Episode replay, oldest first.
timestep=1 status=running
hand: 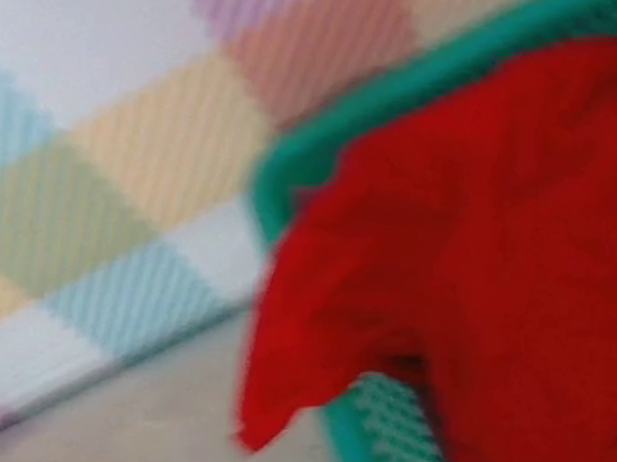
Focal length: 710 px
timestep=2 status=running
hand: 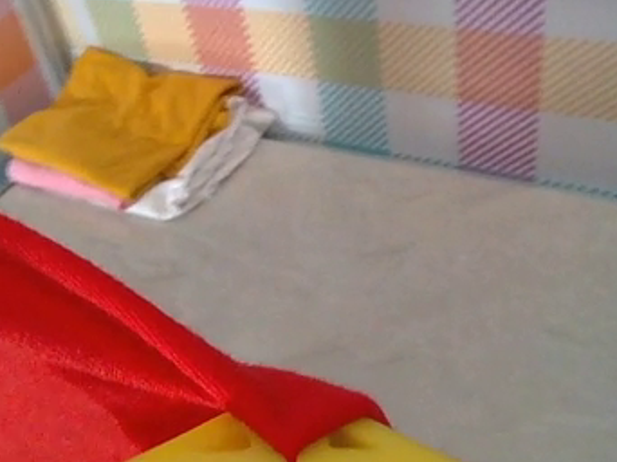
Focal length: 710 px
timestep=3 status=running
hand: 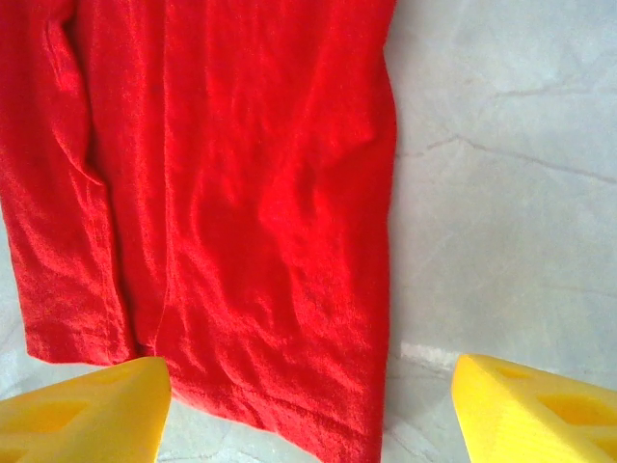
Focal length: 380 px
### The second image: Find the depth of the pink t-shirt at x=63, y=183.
33.8 inches

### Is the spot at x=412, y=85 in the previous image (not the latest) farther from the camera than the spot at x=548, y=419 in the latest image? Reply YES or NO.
YES

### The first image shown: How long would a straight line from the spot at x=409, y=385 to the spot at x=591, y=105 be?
6.1 inches

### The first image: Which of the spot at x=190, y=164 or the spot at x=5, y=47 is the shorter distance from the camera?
the spot at x=5, y=47

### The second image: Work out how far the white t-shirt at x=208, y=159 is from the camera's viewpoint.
33.5 inches

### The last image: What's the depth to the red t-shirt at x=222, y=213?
6.6 inches

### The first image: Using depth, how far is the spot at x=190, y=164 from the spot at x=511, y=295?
7.0 inches

